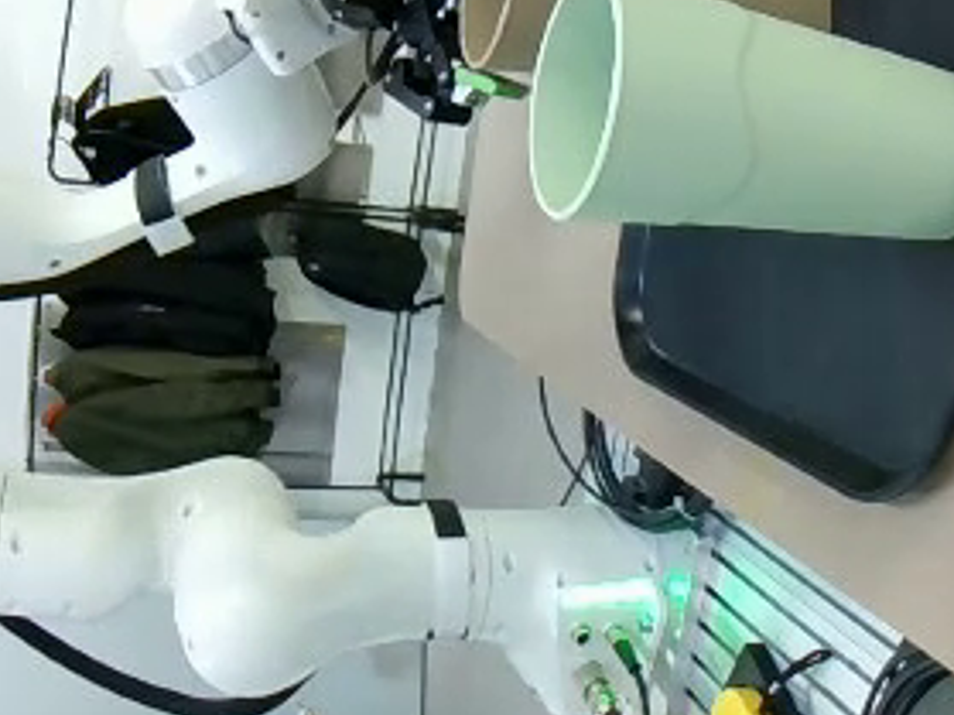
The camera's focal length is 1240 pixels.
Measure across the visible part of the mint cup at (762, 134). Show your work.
Real size ≈ 7.3 cm
Edge pixels: (758, 227), (768, 19)
Size in pixels = sqrt((768 - 758)^2 + (227 - 19)^2) = 208 px
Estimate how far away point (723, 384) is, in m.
0.644
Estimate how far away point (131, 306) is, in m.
3.790
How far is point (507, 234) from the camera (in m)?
1.005
